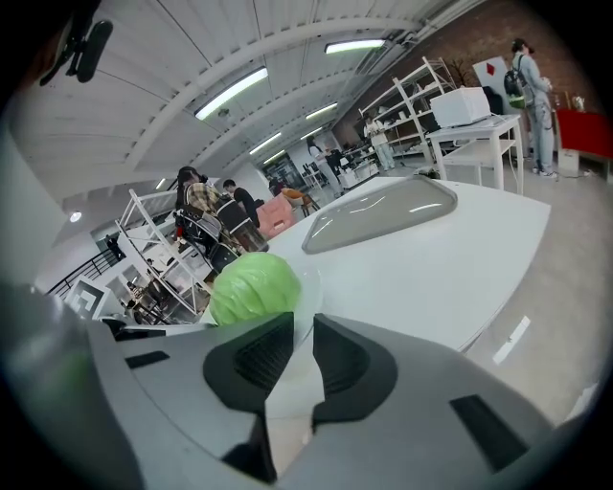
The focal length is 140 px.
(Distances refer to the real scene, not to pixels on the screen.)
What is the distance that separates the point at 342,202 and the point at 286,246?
0.849ft

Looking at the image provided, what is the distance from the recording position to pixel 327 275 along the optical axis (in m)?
0.254

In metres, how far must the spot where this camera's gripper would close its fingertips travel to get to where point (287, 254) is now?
0.316

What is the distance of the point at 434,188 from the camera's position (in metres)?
0.267

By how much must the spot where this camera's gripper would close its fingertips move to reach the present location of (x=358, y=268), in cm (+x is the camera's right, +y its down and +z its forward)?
(9.4, -1.0, 11.8)

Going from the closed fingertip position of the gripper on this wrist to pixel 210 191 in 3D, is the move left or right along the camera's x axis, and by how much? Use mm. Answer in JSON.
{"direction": "left", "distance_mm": 781}

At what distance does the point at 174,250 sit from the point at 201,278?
464mm

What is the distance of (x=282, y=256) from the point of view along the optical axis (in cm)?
43.0

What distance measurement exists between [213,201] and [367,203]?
45.00 inches

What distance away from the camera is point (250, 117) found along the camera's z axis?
107.99 inches

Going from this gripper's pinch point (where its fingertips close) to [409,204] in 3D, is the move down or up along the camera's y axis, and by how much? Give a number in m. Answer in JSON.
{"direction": "up", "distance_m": 0.137}

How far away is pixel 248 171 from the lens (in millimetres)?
4824

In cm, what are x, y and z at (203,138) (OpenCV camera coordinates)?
(-228.2, -233.6, 243.0)

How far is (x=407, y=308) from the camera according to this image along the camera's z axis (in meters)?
0.132

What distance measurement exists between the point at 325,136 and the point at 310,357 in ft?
22.351

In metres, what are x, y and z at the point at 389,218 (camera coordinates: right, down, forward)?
(0.176, -0.049, 0.277)

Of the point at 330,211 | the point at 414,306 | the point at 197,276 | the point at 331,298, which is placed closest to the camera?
the point at 414,306

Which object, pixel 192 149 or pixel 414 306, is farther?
pixel 192 149

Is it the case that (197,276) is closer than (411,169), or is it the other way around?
(197,276)

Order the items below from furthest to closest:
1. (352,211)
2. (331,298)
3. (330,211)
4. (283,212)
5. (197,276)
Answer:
1. (283,212)
2. (197,276)
3. (330,211)
4. (352,211)
5. (331,298)

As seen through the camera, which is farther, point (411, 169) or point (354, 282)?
point (411, 169)

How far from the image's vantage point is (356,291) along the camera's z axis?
7.51 inches

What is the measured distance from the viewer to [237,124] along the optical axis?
2.764 m

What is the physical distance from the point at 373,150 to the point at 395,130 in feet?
5.386

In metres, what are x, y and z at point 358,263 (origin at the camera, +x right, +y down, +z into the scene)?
(0.090, 0.036, 0.233)

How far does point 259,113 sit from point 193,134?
1.620 meters

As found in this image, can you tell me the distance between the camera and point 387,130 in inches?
126.27
